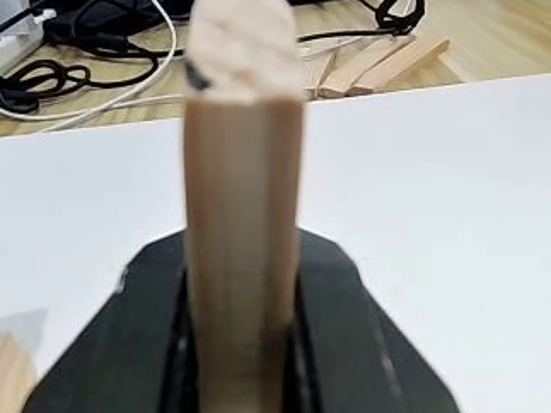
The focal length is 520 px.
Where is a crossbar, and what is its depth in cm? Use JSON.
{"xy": [241, 123], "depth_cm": 5.5}
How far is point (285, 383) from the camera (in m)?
0.070
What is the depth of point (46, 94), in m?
0.467
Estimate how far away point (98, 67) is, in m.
0.542
